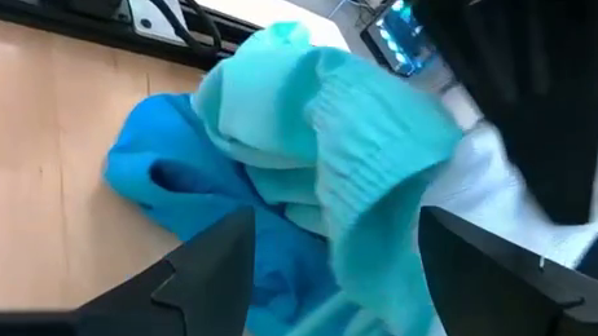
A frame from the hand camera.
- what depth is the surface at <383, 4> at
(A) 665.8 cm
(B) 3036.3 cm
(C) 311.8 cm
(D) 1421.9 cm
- (C)
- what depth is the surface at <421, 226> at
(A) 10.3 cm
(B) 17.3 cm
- (A)
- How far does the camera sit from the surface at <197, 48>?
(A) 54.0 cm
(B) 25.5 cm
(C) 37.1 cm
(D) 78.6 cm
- (C)
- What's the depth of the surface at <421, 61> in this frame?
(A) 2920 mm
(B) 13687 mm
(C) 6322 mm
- (A)
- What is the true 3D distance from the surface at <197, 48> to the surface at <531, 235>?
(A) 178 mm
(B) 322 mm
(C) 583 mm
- (B)
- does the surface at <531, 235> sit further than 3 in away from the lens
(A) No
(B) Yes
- (B)
